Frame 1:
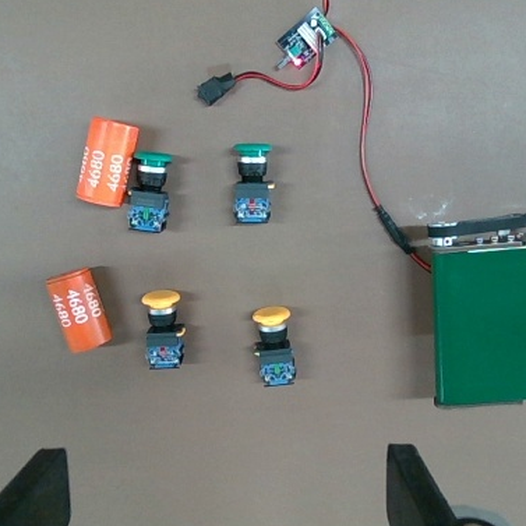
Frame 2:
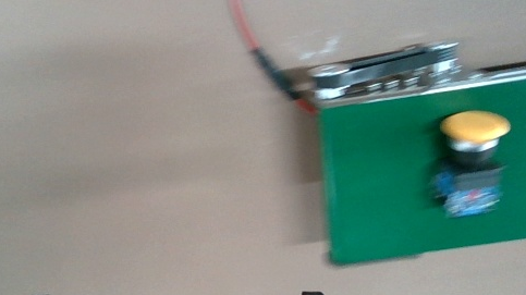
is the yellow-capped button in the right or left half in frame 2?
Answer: right
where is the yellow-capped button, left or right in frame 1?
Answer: left
